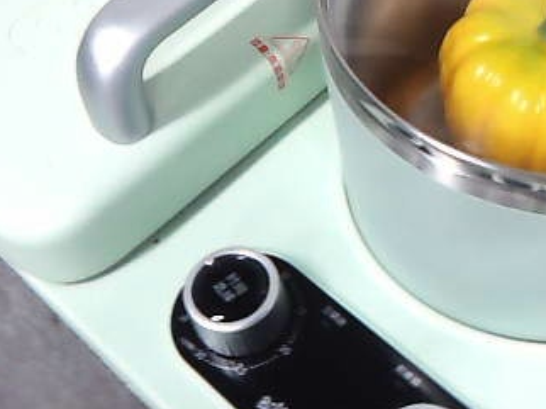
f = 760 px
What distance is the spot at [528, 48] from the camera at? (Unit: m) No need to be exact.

Approx. 0.26 m.

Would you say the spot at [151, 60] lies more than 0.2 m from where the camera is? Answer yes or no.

Yes.

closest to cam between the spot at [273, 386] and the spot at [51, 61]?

The spot at [273, 386].

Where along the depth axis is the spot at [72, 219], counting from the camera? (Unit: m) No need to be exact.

Approx. 0.27 m.

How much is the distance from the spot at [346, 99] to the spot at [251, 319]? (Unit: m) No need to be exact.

Approx. 0.08 m.

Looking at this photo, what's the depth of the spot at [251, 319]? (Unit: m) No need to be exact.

Approx. 0.25 m.

